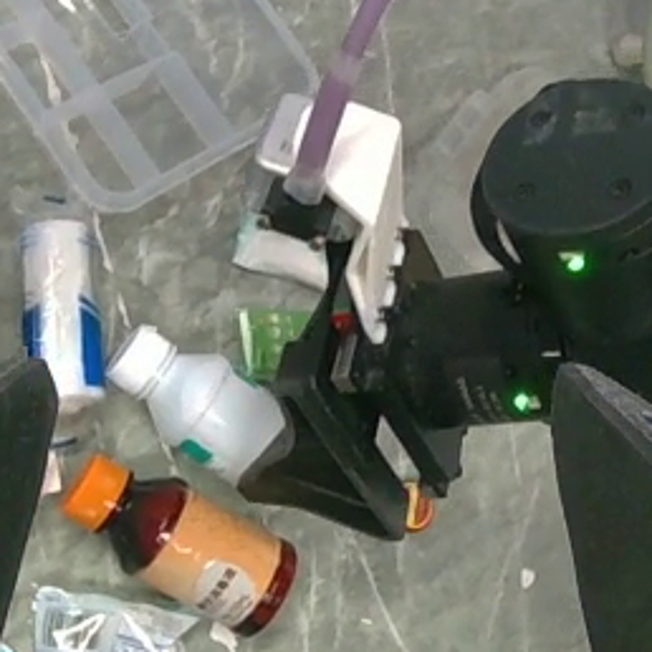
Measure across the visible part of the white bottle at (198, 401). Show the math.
Real size ≈ 4.5 cm
Edge pixels: (168, 443), (228, 362)
Apparent size = √((228 − 168)² + (443 − 362)²) = 101 px
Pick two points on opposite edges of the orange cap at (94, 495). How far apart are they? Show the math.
Real size ≈ 2.7 cm
Edge pixels: (79, 521), (115, 463)
Apparent size = √((115 − 79)² + (521 − 463)²) = 68 px
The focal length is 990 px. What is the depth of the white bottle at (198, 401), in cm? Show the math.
Depth = focal length × real size ÷ apparent size = 990 × 4.5 ÷ 101 = 44.1 cm
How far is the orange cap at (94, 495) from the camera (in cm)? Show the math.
Depth = focal length × real size ÷ apparent size = 990 × 2.7 ÷ 68 = 39.3 cm
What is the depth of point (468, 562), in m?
0.52
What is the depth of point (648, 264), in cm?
28.1
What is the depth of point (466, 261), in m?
0.58
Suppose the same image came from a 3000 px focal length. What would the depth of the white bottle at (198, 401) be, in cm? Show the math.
Depth = focal length × real size ÷ apparent size = 3000 × 4.5 ÷ 101 = 133.7 cm
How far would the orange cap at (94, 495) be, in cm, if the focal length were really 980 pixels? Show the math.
Depth = focal length × real size ÷ apparent size = 980 × 2.7 ÷ 68 = 38.9 cm
